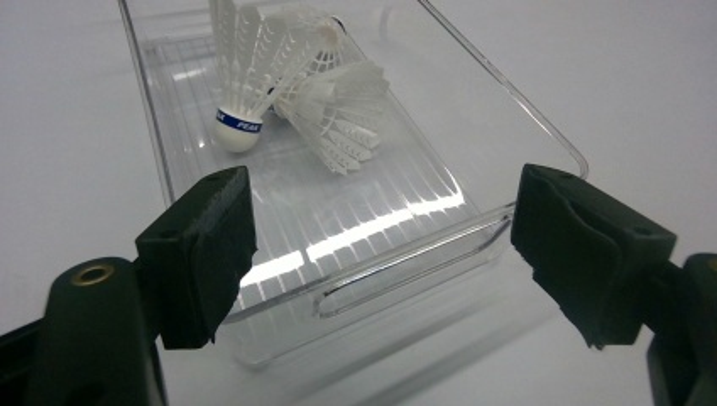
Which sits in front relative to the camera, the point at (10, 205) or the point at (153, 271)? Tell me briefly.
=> The point at (153, 271) is nearer the lens.
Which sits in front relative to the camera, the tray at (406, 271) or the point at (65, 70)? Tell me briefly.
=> The tray at (406, 271) is nearer the lens.
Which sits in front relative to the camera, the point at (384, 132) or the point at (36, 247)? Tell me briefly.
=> The point at (36, 247) is nearer the lens.
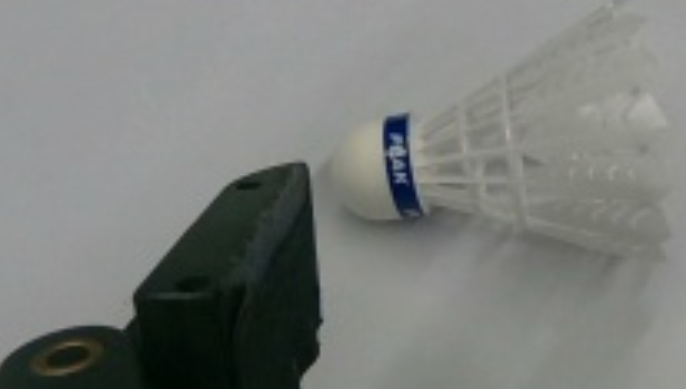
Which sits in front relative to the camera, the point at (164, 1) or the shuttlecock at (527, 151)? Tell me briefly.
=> The shuttlecock at (527, 151) is nearer the lens.
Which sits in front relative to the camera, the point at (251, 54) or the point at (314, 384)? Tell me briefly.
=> The point at (314, 384) is nearer the lens.
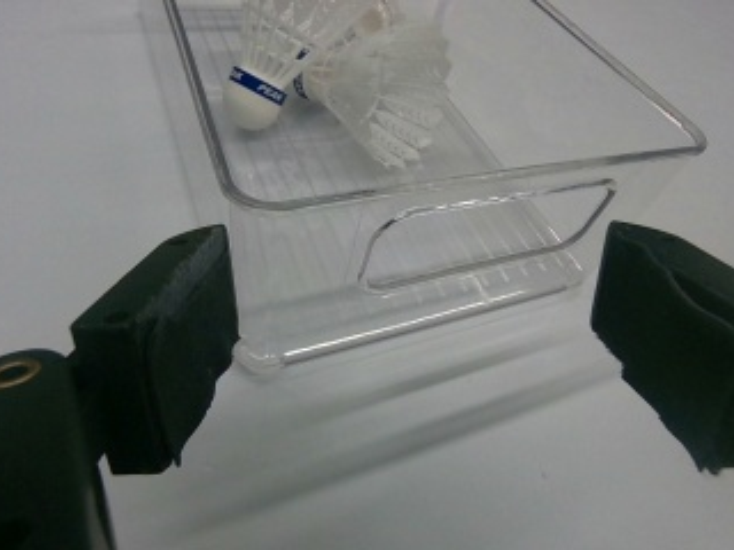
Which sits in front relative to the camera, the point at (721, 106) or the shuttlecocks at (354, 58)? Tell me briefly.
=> The shuttlecocks at (354, 58) is nearer the lens.
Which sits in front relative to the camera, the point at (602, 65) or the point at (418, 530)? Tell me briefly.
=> The point at (418, 530) is nearer the lens.
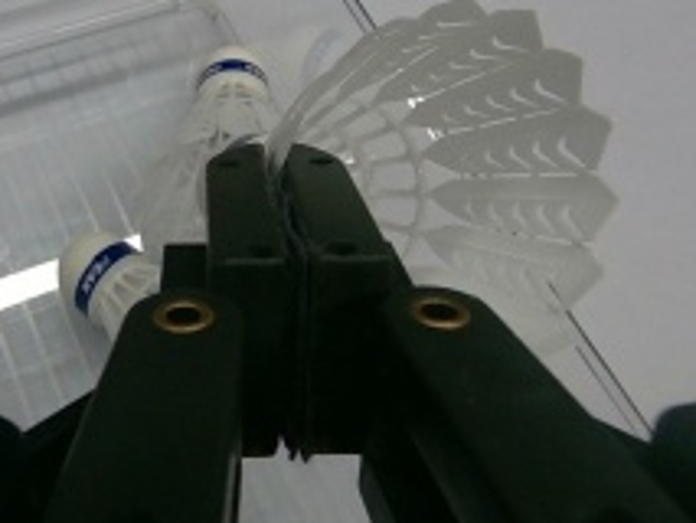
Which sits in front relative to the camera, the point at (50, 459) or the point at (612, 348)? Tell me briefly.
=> The point at (50, 459) is nearer the lens.
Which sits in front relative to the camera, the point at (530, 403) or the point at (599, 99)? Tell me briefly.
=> The point at (530, 403) is nearer the lens.
